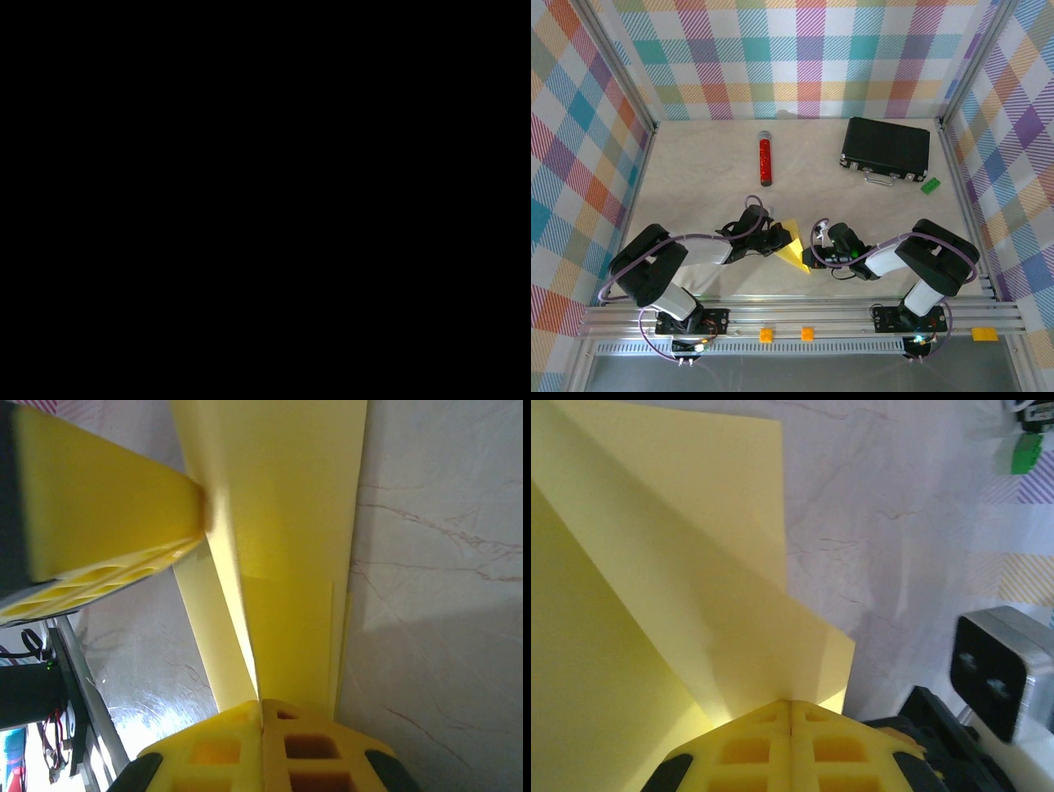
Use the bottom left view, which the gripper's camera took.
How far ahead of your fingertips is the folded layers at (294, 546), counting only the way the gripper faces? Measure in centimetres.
The forward distance from the fingertips along the tool axis to the folded layers at (294, 546) is 2.0 centimetres.
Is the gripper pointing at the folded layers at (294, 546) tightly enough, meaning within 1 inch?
Nope
